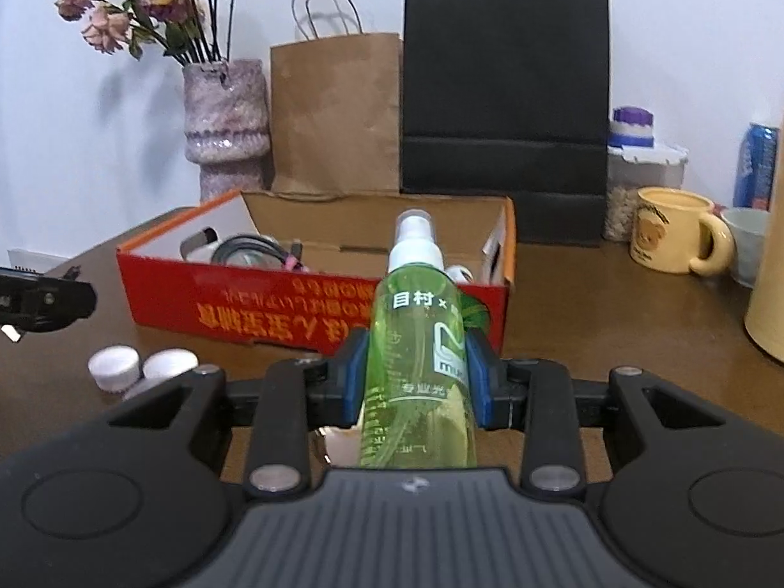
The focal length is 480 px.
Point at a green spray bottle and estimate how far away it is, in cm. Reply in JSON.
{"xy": [419, 340], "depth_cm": 12.2}
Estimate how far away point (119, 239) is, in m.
0.61
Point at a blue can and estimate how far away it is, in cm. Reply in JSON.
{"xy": [758, 165], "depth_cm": 56.0}
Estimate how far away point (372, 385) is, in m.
0.12
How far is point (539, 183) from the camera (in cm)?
56.9
